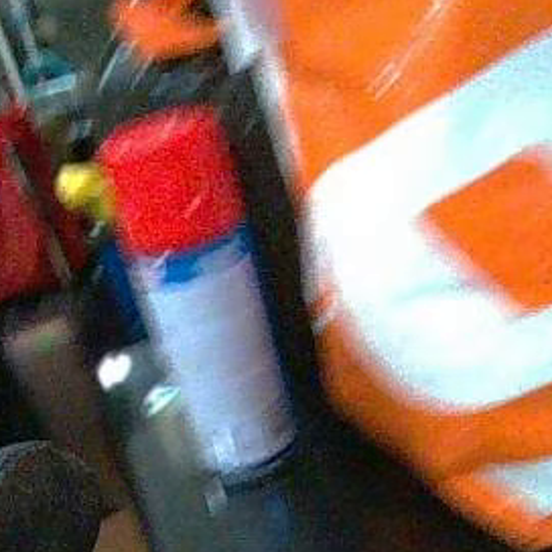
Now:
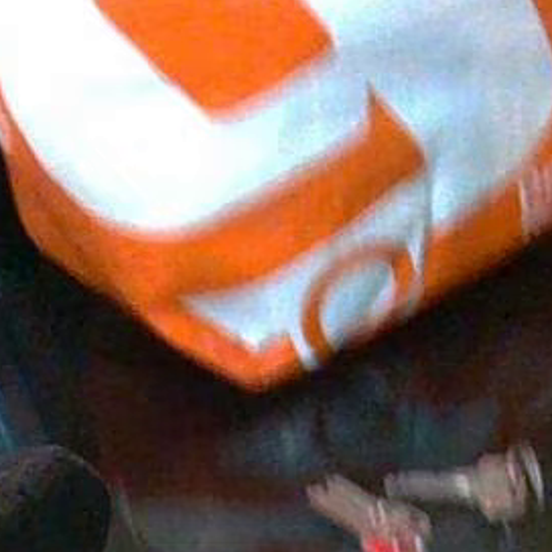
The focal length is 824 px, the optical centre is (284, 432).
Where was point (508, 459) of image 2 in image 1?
out of view
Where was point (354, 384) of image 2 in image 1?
out of view
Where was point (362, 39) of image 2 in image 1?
out of view
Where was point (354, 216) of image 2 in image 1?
out of view
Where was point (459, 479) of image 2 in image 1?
out of view
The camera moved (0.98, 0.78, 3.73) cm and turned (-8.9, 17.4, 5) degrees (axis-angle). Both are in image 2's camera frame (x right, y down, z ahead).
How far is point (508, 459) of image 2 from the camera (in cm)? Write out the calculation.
Match in image 1: out of view, so can't triangulate
Depth ≈ 30.2 cm
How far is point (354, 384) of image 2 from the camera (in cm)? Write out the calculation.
Match in image 1: out of view, so can't triangulate
Depth ≈ 33.3 cm
